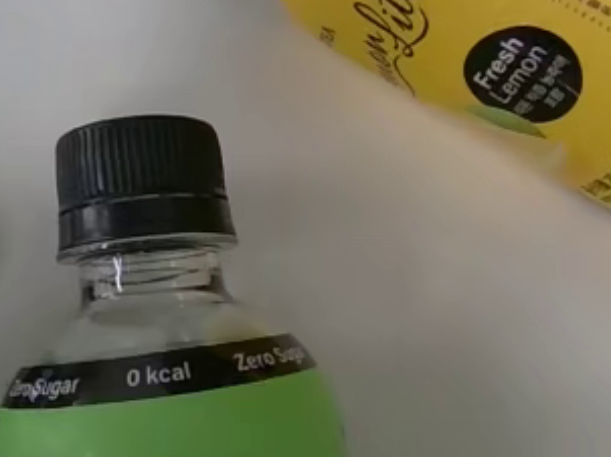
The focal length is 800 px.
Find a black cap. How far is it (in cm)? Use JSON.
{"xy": [144, 174], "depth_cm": 13.1}
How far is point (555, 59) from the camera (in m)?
0.130
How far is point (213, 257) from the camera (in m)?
0.139
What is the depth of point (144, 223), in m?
0.129
